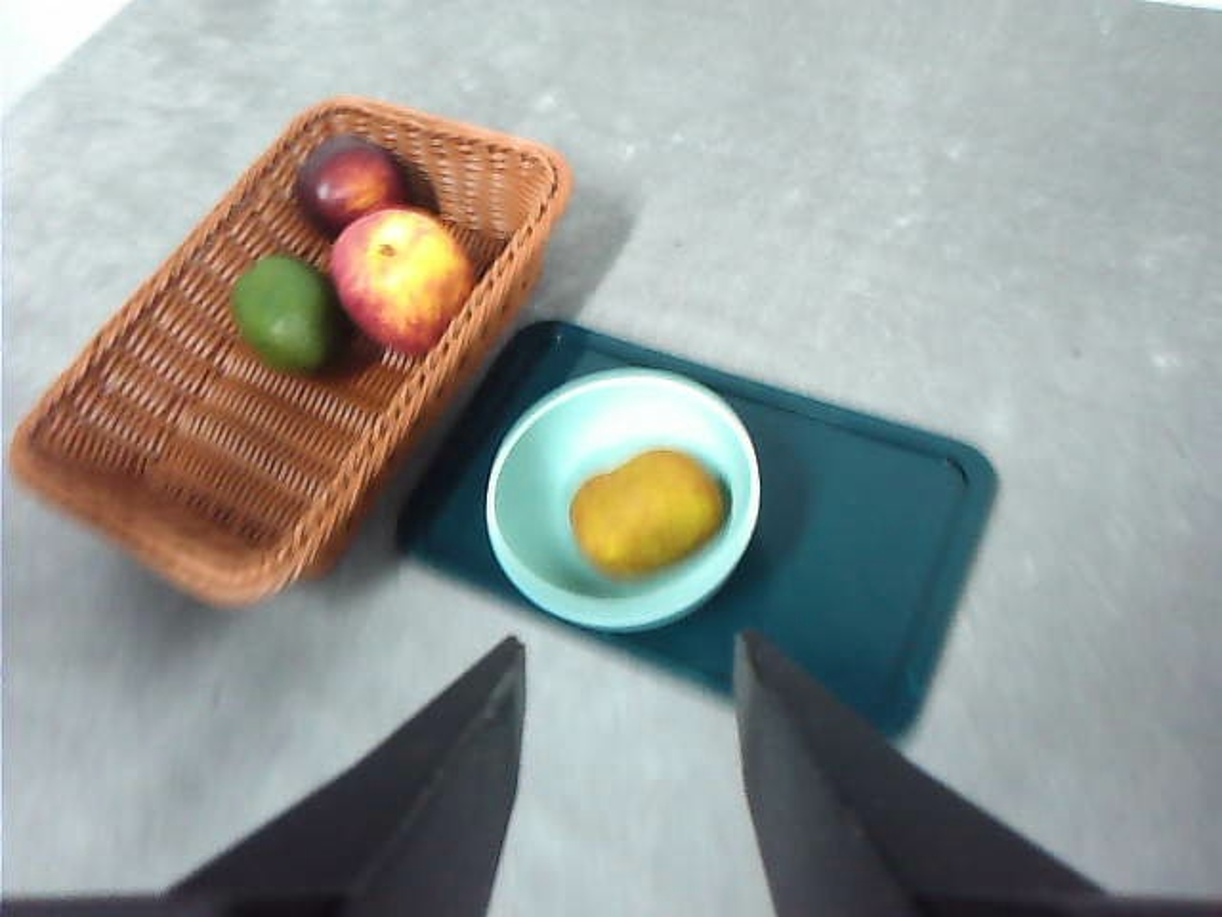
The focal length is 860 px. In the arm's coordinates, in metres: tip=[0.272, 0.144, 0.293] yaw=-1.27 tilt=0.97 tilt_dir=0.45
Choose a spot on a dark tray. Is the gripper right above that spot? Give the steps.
Dark tray: pixel (850, 574)
Where the gripper would land: (762, 899)
Error right in the picture ≈ 0.052 m
Error up in the picture ≈ 0.133 m
Picture right, in the arm's axes = (cos(yaw), sin(yaw)) = (cos(-1.27), sin(-1.27)) = (0.296, -0.955)
Picture up, in the arm's axes = (-sin(yaw), cos(yaw)) = (0.955, 0.296)
Move = error right × picture right + error up × picture up = 0.052 × (0.296, -0.955) + 0.133 × (0.955, 0.296) = (0.142, -0.010) m
Goal = tip + move = (0.272, 0.144) + (0.142, -0.010) = (0.414, 0.134) m
Length of the move = √(0.142² + (-0.010)²) = 0.142 m
Lined up (within 0.02 m)? 0.142 ≥ 0.02, so no
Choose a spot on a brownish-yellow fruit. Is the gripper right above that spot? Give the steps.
Brownish-yellow fruit: pixel (642, 514)
Where the gripper would land: (762, 899)
Error right in the picture ≈ -0.037 m
Error up in the picture ≈ 0.142 m
Picture right, in the arm's axes = (cos(yaw), sin(yaw)) = (cos(-1.27), sin(-1.27)) = (0.296, -0.955)
Picture up, in the arm's axes = (-sin(yaw), cos(yaw)) = (0.955, 0.296)
Move = error right × picture right + error up × picture up = -0.037 × (0.296, -0.955) + 0.142 × (0.955, 0.296) = (0.125, 0.077) m
Goal = tip + move = (0.272, 0.144) + (0.125, 0.077) = (0.397, 0.221) m
Length of the move = √(0.125² + 0.077²) = 0.147 m
Lined up (within 0.02 m)? 0.147 ≥ 0.02, so no
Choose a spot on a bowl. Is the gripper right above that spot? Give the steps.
Bowl: pixel (613, 415)
Where the gripper would land: (762, 899)
Error right in the picture ≈ -0.052 m
Error up in the picture ≈ 0.205 m
Picture right, in the arm's axes = (cos(yaw), sin(yaw)) = (cos(-1.27), sin(-1.27)) = (0.296, -0.955)
Picture up, in the arm's axes = (-sin(yaw), cos(yaw)) = (0.955, 0.296)
Move = error right × picture right + error up × picture up = -0.052 × (0.296, -0.955) + 0.205 × (0.955, 0.296) = (0.180, 0.110) m
Goal = tip + move = (0.272, 0.144) + (0.180, 0.110) = (0.452, 0.254) m
Length of the move = √(0.180² + 0.110²) = 0.211 m
Lined up (within 0.02 m)? 0.211 ≥ 0.02, so no
